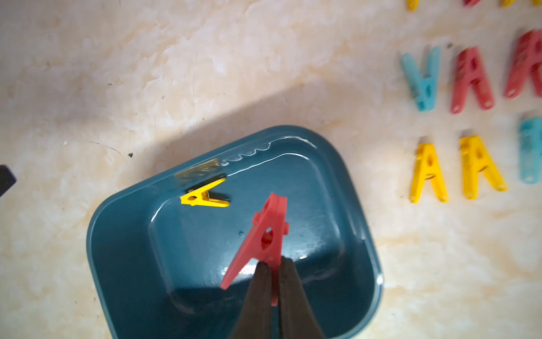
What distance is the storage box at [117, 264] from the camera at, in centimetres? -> 19.2 centimetres
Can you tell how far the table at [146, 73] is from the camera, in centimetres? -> 23.8 centimetres
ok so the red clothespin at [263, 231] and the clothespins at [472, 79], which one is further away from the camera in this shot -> The clothespins
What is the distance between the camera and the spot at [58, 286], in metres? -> 0.265 metres
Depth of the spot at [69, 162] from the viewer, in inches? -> 10.1 inches
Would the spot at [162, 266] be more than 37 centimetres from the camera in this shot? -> No
